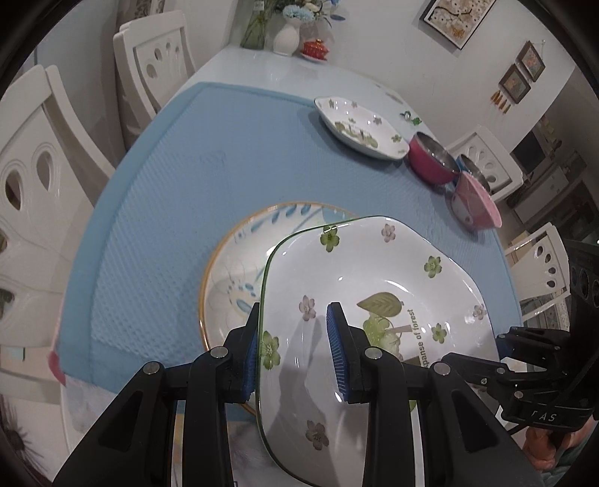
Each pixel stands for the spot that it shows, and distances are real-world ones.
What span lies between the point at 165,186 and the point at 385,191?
0.284m

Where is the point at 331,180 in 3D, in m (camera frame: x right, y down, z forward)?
(0.044, -0.088, 0.279)

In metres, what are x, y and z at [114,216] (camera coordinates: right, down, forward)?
(-0.172, -0.031, 0.164)

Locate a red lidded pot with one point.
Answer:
(314, 49)

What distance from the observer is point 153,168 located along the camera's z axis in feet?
0.669

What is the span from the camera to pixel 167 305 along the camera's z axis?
150mm

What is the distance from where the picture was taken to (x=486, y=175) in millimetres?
635

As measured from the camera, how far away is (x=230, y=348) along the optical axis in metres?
0.081

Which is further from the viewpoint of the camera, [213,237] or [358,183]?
[358,183]

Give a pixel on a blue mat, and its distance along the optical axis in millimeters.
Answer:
(187, 165), 221 millimeters

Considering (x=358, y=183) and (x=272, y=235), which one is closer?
(x=272, y=235)

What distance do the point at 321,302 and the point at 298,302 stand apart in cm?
1.8

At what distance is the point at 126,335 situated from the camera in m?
0.127

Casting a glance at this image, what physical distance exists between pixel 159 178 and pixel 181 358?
0.176 m

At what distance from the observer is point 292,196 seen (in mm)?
245

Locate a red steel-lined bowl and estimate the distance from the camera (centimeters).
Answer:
(430,160), 32.5 centimeters

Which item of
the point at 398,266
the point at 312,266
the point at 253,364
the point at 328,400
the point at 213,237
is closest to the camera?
the point at 253,364

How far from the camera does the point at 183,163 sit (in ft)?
0.721

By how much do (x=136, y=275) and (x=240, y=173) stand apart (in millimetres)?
152

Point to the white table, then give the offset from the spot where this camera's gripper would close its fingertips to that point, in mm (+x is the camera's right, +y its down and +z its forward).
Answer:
(270, 71), offset (-71, -504, 336)

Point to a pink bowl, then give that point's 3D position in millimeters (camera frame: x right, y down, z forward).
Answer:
(473, 204), at (302, -78, 303)

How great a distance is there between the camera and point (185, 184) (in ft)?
0.683

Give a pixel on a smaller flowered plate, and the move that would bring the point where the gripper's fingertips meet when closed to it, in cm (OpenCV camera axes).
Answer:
(359, 127), offset (11.9, -27.1, 25.6)
